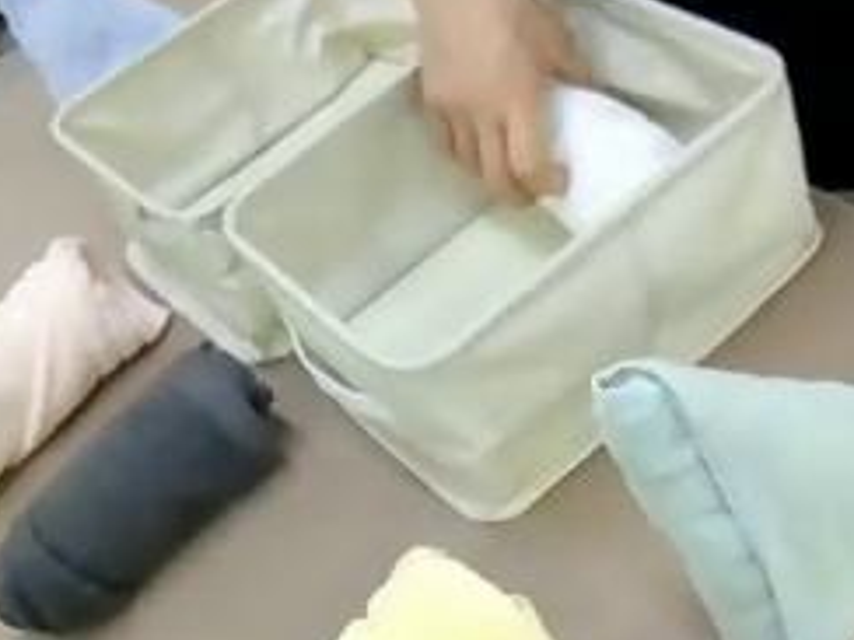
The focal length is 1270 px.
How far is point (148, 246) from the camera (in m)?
0.916
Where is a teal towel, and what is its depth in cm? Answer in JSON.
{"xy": [806, 501], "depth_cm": 50.3}
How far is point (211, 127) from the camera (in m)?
0.962
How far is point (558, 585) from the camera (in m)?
0.663
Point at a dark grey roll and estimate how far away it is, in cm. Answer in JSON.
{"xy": [190, 442], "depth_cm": 75.0}
